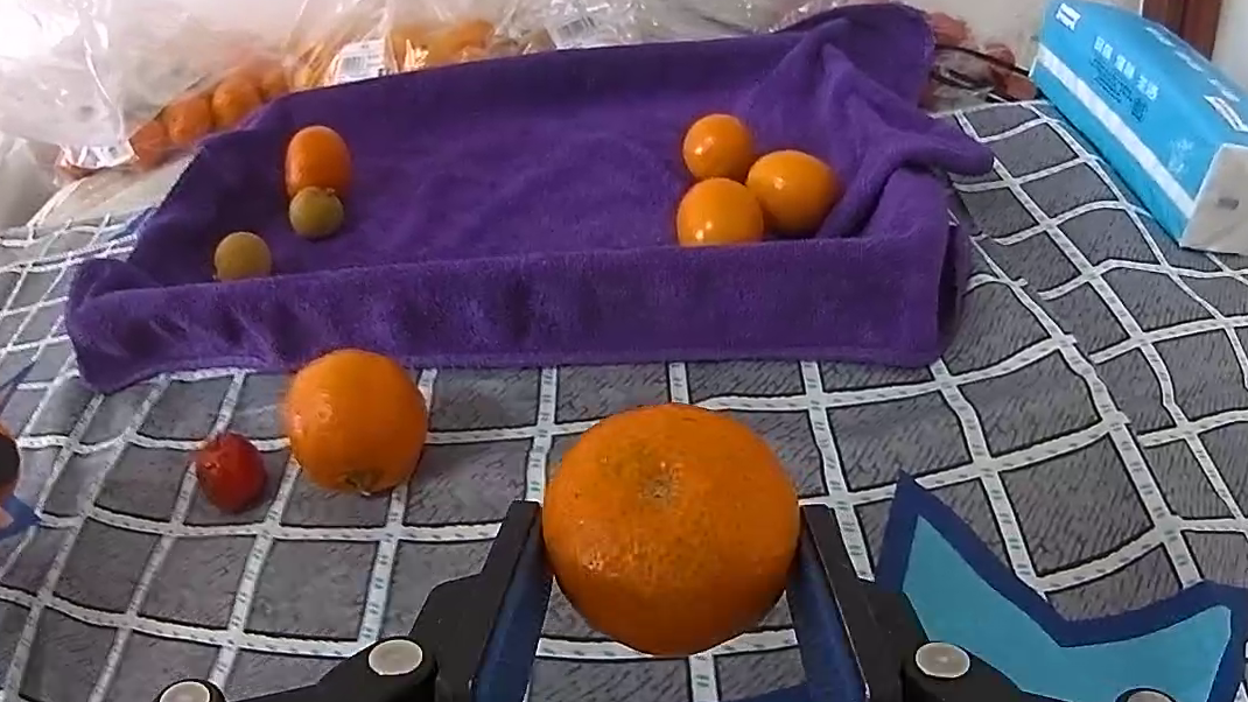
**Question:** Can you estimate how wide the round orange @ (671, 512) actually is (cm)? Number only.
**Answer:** 3.9

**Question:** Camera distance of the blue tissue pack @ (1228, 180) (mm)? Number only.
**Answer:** 222

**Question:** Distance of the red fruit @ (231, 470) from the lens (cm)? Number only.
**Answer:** 19.0

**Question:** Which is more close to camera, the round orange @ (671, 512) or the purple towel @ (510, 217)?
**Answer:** round orange

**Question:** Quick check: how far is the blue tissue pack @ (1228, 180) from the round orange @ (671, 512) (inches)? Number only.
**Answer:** 10.7

